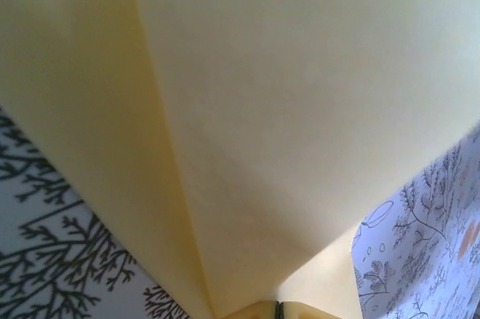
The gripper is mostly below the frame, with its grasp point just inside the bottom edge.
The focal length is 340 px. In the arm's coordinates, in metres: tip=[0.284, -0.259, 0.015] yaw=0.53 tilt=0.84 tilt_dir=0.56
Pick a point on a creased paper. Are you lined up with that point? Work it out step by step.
Creased paper: pixel (305, 130)
Spot straight below the gripper: (270, 312)
Gap right in the picture ≈ 0.014 m
Gap up in the picture ≈ 0.049 m
Picture right, in the arm's axes = (cos(yaw), sin(yaw)) = (cos(0.53), sin(0.53)) = (0.863, 0.506)
Picture up, in the arm's axes = (-sin(yaw), cos(yaw)) = (-0.506, 0.863)
Move = gap right × picture right + gap up × picture up = 0.014 × (0.863, 0.506) + 0.049 × (-0.506, 0.863) = (-0.013, 0.049) m
Goal = tip + move = (0.284, -0.259) + (-0.013, 0.049) = (0.271, -0.210) m
Distance to move = √((-0.013)² + 0.049²) = 0.051 m
Lined up (within 0.02 m)? 0.051 ≥ 0.02, so no
